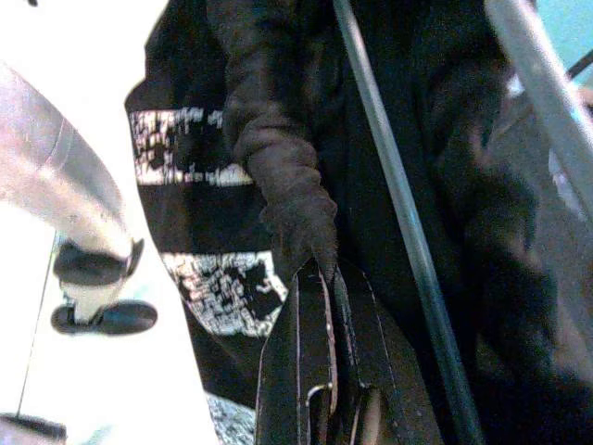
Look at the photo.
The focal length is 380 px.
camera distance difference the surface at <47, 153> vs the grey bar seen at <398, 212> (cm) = 18.4
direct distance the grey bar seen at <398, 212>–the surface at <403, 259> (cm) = 1.4
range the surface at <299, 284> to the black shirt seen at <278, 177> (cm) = 4.1
